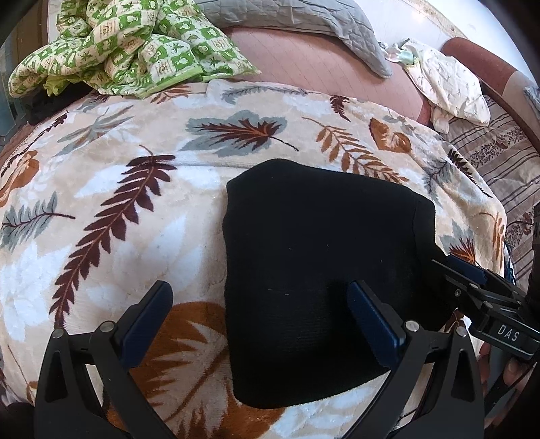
<question>What's the range from the camera to the surface at (282,267)? Reply in plain English.</question>
<answer>0.108 m or so.</answer>
<question>Does the camera see the surface at (316,143) at a greater distance than the surface at (206,235)? True or false?</question>
<answer>true</answer>
<question>Is it the surface at (347,178) or the surface at (261,332) that's farther from the camera? Reply in plain English.</question>
<answer>The surface at (347,178) is farther.</answer>
<question>How far back from the lens is the surface at (360,221)? Reply in plain English.</question>
<answer>Estimated at 0.129 m.</answer>
